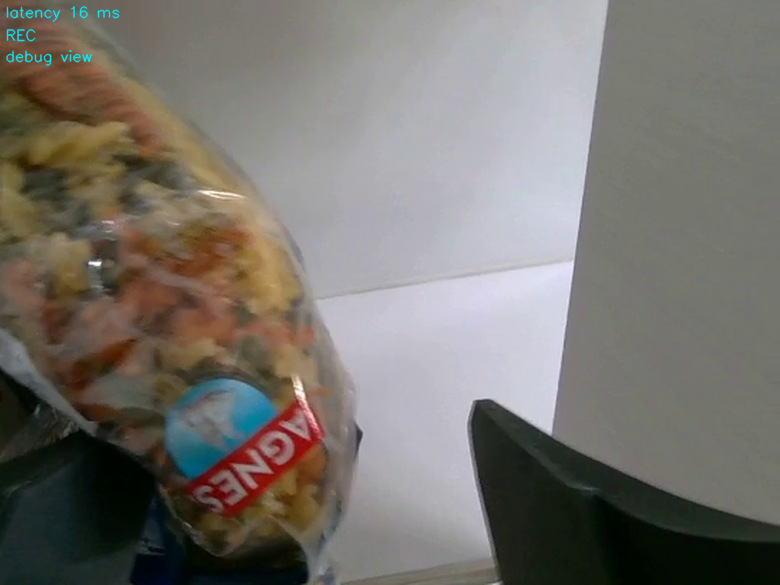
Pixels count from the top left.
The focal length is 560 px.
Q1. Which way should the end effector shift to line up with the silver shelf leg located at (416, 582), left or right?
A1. I'm going with right.

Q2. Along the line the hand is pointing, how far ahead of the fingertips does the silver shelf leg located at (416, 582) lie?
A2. Around 7.0 centimeters to go.

